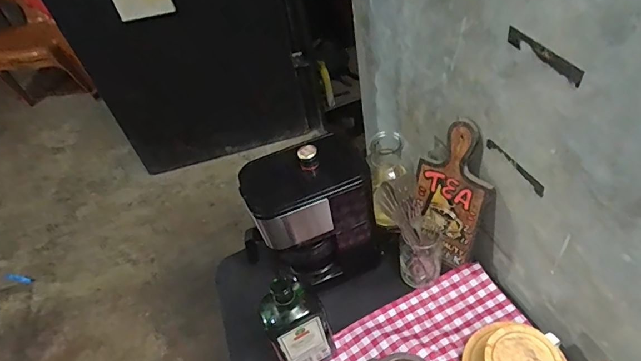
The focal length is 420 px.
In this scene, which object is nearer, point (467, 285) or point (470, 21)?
point (470, 21)

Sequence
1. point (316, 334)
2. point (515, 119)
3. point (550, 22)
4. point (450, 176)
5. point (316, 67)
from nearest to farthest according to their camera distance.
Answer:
point (550, 22), point (515, 119), point (316, 334), point (450, 176), point (316, 67)

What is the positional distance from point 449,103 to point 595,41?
1.066 feet

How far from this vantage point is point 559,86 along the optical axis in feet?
1.563

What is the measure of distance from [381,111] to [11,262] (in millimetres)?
1743

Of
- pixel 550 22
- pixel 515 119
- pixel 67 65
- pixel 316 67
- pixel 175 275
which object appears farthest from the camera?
pixel 316 67

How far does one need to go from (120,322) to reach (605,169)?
1.721 m

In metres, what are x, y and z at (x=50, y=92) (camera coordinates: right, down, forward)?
(-1.496, -0.490, 2.529)

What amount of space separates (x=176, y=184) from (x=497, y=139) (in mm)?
1889

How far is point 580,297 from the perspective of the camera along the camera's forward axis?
0.579 meters

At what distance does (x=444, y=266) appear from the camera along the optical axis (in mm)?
793

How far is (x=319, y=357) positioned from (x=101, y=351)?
1.255m

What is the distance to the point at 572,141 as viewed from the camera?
1.599 ft

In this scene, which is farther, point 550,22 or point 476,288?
point 476,288

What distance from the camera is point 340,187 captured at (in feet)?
2.141

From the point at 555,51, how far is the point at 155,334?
1.611m

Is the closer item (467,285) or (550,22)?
(550,22)

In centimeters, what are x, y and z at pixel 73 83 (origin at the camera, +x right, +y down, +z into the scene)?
(-131.3, -51.8, 241.6)

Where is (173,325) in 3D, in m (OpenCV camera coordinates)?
(-0.540, 0.541, 1.627)

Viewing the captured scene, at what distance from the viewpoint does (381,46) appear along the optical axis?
93.1 cm

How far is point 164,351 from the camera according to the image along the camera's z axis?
1571 millimetres

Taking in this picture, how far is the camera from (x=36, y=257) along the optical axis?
1.923 meters

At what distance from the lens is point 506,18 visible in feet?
1.713
